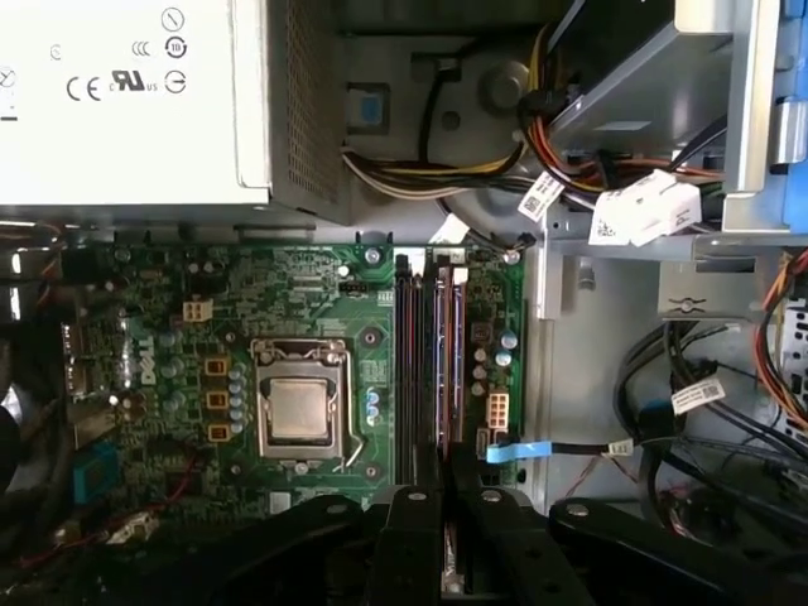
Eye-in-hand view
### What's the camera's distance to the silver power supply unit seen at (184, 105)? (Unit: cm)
Estimated at 11.5 cm.

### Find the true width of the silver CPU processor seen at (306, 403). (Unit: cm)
Around 4.9 cm across.

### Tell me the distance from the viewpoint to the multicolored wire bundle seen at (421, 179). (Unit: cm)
Roughly 25.4 cm from the viewpoint.

